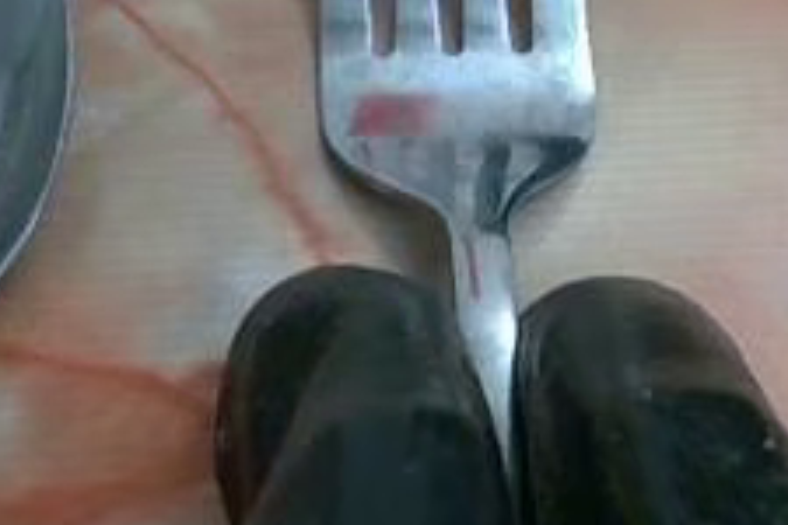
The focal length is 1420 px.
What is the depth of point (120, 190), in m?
0.119
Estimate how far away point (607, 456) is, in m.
0.076
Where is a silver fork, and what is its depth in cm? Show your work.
Location: (464, 131)
Opposite edges: (320, 71), (590, 71)
Apparent span = 590 - 320 = 270 px
Actual span ≈ 2.3 cm
Distance = focal length × actual span / apparent span = 1420 × 2.3 / 270 = 12.1 cm
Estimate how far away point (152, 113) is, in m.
0.123
